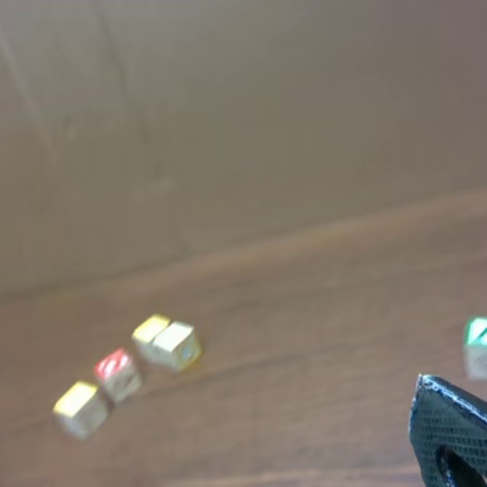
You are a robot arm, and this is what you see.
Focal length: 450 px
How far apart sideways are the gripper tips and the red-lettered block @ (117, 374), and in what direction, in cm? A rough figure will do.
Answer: 7 left
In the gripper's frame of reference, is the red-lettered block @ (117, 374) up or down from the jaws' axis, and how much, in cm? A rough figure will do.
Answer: 22 down
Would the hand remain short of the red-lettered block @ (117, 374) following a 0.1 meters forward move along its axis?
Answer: yes
